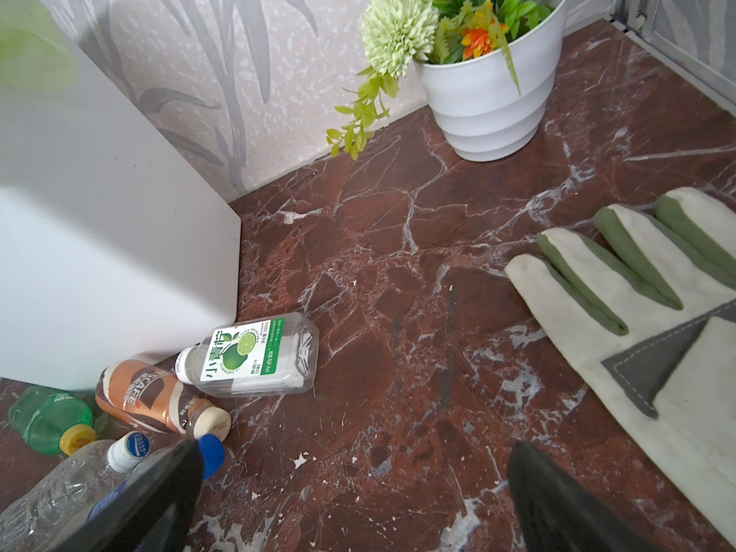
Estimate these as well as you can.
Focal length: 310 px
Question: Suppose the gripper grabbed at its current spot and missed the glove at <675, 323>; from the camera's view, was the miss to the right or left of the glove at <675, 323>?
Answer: Left

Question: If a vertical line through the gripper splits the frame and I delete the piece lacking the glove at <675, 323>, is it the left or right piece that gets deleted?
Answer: Left

